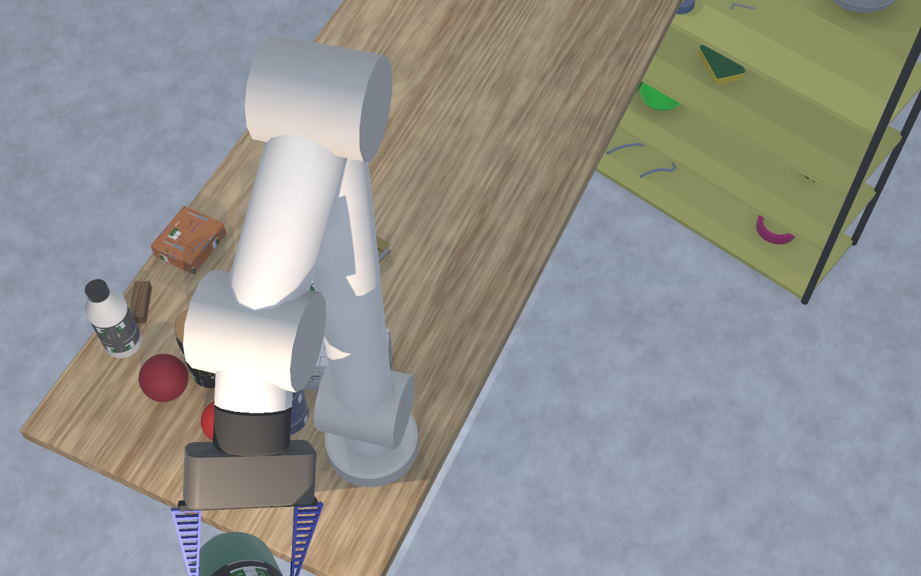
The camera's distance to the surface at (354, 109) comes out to 94 centimeters.
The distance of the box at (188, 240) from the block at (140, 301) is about 12 centimeters.
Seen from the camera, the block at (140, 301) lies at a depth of 164 centimeters.
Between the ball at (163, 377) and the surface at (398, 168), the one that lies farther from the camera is the surface at (398, 168).
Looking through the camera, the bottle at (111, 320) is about 153 centimeters away.
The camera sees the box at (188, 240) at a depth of 169 centimeters.
